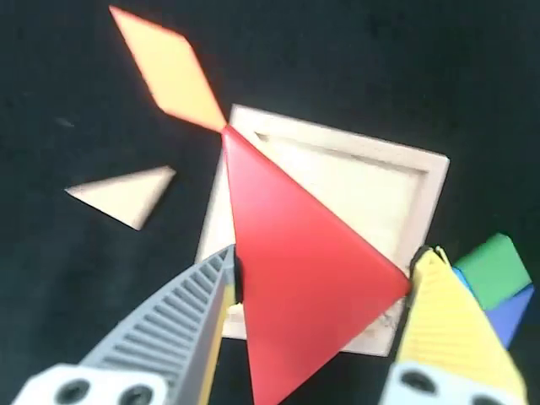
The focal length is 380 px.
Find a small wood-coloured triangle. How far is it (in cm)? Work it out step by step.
Location: (123, 193)
Endpoints: (119, 176), (130, 227)
Span in pixels = √((130 - 119)² + (227 - 176)²) = 52 px
Actual span ≈ 2.5 cm
Depth = focal length · actual span / span in pixels = 380 · 2.5 / 52 = 18.3 cm
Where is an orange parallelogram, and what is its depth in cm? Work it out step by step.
Location: (168, 72)
Endpoints: (143, 79), (194, 55)
Span in pixels = √((194 - 143)² + (79 - 55)²) = 56 px
Actual span ≈ 2.7 cm
Depth = focal length · actual span / span in pixels = 380 · 2.7 / 56 = 18.3 cm
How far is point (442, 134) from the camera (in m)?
0.21
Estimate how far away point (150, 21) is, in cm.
17.8
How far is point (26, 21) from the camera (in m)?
0.17
